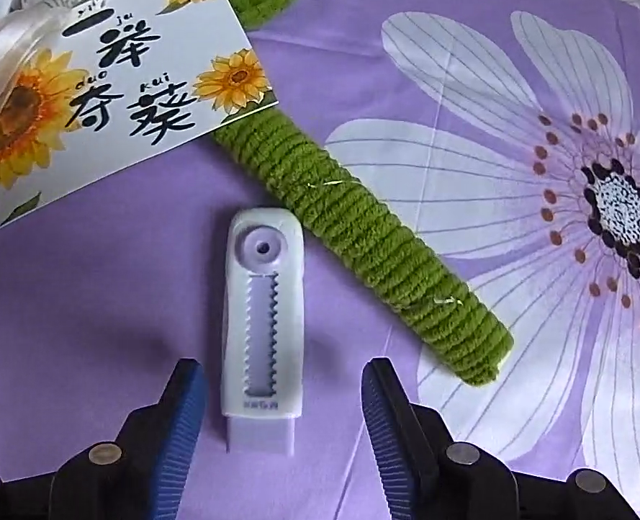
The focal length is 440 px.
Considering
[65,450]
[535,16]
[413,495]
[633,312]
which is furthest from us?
[535,16]

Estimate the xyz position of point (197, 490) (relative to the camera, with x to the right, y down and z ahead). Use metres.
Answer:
(-0.037, 0.073, 0.123)

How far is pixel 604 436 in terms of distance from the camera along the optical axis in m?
0.13

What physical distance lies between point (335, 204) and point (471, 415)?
0.269 ft

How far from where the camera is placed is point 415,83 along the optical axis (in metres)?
0.18

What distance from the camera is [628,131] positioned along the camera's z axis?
179 millimetres

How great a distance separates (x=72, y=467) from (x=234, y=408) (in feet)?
0.18

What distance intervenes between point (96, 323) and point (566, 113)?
21.8cm

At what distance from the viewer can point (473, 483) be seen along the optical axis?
7.0 centimetres

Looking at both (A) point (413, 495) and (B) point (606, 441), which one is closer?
(A) point (413, 495)

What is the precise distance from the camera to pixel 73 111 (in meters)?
0.13

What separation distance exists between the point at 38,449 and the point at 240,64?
0.15 metres

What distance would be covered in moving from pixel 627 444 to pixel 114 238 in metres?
0.21

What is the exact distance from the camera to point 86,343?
0.445 feet

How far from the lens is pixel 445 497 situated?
72 mm

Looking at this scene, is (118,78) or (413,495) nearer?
(413,495)

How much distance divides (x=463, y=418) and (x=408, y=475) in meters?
0.07

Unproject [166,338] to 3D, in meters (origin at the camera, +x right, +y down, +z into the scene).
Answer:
(-0.050, 0.026, 0.139)

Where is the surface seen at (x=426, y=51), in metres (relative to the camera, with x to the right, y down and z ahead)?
(0.050, -0.095, 0.184)

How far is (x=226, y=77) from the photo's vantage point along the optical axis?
0.14 meters

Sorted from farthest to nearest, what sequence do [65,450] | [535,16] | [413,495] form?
[535,16] > [65,450] > [413,495]

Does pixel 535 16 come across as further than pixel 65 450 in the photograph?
Yes

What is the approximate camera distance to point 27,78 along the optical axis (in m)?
0.14
